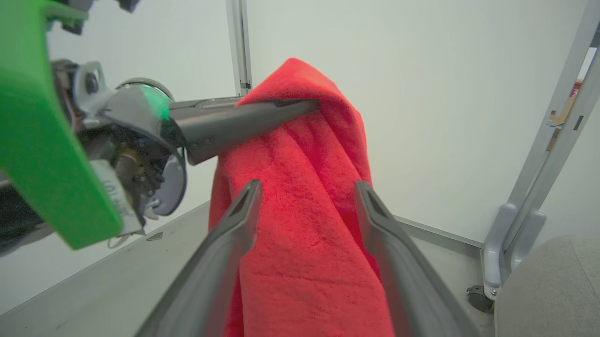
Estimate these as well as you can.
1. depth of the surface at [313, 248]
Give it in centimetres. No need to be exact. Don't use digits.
thirteen centimetres
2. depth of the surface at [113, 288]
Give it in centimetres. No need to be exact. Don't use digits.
sixty-three centimetres
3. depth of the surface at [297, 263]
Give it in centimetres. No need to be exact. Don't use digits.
thirteen centimetres
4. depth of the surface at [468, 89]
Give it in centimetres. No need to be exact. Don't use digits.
fifty-nine centimetres
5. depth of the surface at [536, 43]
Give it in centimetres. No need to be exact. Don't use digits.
forty-nine centimetres
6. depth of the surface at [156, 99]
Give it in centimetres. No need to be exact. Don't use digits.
fifteen centimetres
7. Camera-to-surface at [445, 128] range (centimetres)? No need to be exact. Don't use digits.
sixty-five centimetres
